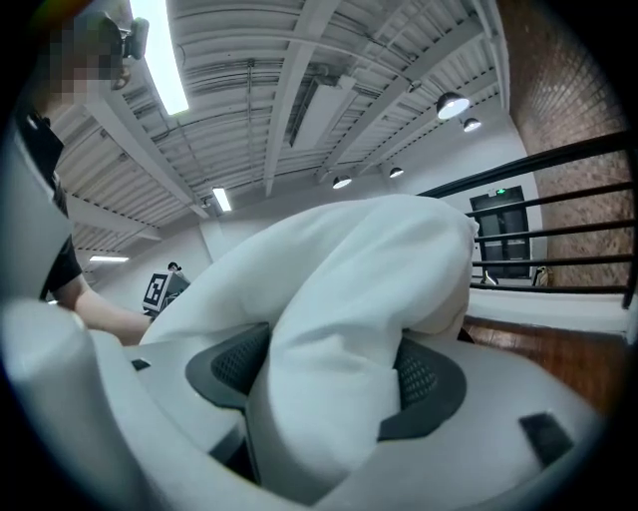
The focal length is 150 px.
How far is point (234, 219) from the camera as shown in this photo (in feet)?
13.553

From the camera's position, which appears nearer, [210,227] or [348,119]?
[348,119]

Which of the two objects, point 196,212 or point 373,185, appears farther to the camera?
point 373,185

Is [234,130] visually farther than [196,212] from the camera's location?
No

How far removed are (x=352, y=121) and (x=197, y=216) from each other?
4.742 meters

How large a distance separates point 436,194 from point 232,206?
15.768ft

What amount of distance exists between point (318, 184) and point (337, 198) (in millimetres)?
873

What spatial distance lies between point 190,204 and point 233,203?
5.260ft

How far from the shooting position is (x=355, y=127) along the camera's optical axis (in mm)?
2783

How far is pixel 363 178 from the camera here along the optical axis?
5.933 metres

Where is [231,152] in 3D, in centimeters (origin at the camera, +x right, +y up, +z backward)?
(-162.7, 184.3, -226.8)

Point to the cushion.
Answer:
(329, 399)

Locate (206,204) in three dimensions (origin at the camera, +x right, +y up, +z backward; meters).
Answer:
(-2.385, 1.002, -2.682)

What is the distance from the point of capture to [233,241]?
4117 millimetres

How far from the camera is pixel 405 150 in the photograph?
4632 mm

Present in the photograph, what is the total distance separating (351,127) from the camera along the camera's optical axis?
2.886m

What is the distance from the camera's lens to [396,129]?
3.403 m

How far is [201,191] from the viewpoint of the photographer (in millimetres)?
2890
